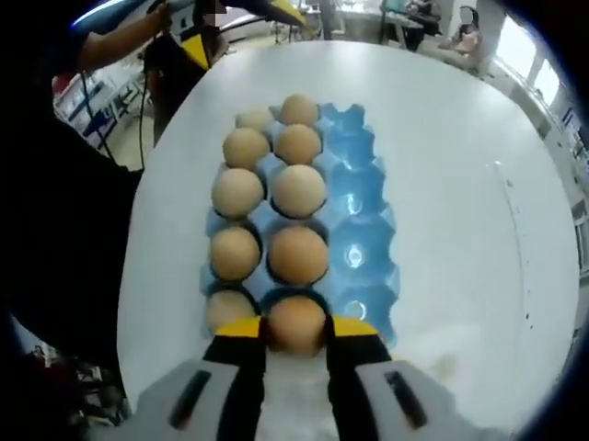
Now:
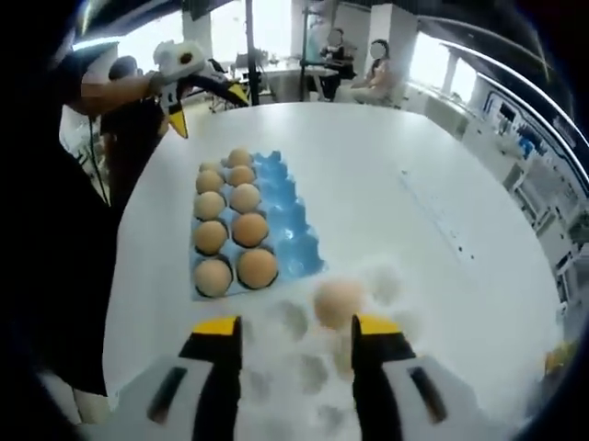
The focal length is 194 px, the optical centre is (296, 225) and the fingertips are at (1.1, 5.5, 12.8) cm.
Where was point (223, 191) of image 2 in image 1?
[264, 167]
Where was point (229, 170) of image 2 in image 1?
[281, 128]
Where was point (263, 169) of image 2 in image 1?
[336, 132]
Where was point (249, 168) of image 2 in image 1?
[313, 130]
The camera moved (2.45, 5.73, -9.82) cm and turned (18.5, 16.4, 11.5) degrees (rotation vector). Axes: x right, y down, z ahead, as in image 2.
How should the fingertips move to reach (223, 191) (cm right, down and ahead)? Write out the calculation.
Same point in image 1: (264, 167)
Lens distortion: small
Corrected for the turn = (264, 167) rotated by (-18.5, -16.4, -11.5) degrees = (199, 243)
Shift in y = 243 - 191 = 52 px
Pixels from centre = 243 - 225 = 18 px
Depth = (focal length * move down - pixels from centre * move ahead) / shift = (194 * 5.73 - 18 * (-9.82)) / 52 = (1111.62 - (-176.76)) / 52 = 1288.38 / 52 = 24.8 cm
Right of the camera ≈ -10.0 cm
Down from the camera ≈ -4.7 cm
Offset = (right, down, depth) - fingertips = (-10.0, -4.7, 24.8) - (1.1, 5.5, 12.8) = (-11.1, -10.2, 12.0) cm
If I closed now, would that point be between the fingertips? no
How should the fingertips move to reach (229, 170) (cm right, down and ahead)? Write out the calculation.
Same point in image 1: (281, 128)
Lens distortion: small
Corrected for the turn = (281, 128) rotated by (-18.5, -16.4, -11.5) degrees = (214, 203)
Shift in y = 203 - 170 = 33 px
Pixels from centre = 203 - 225 = -22 px
Depth = (focal length * move down - pixels from centre * move ahead) / shift = (194 * 5.73 - (-22) * (-9.82)) / 33 = (1111.62 - 216.04) / 33 = 895.58 / 33 = 27.1 cm
Right of the camera ≈ -10.1 cm
Down from the camera ≈ -8.4 cm
Offset = (right, down, depth) - fingertips = (-10.1, -8.4, 27.1) - (1.1, 5.5, 12.8) = (-11.2, -13.9, 14.3) cm
If I closed now, would that point be between the fingertips? no
